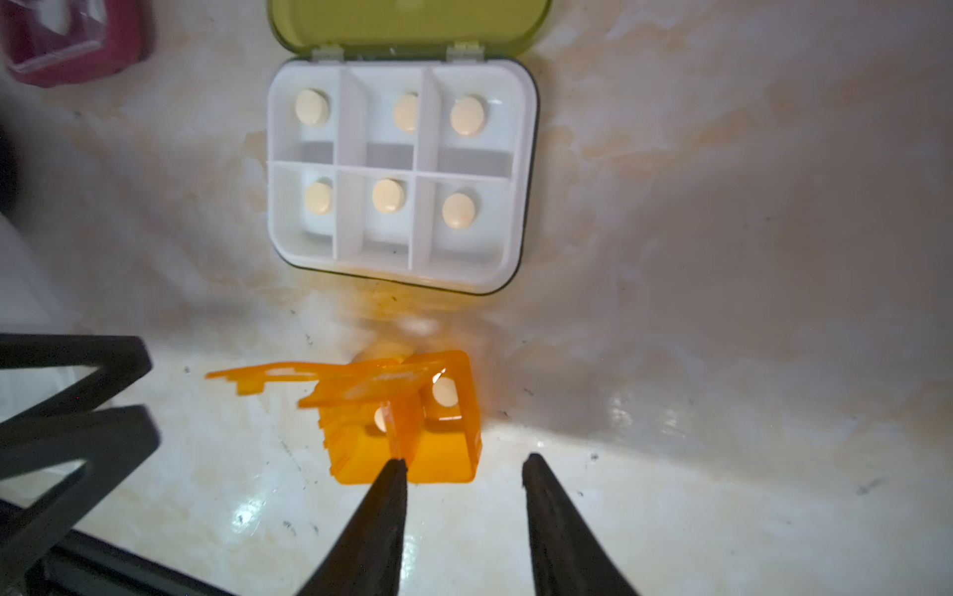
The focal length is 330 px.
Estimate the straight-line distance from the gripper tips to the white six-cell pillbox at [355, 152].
10.9cm.

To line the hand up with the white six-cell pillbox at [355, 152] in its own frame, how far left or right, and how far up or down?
Left 4.2cm; up 7.6cm.

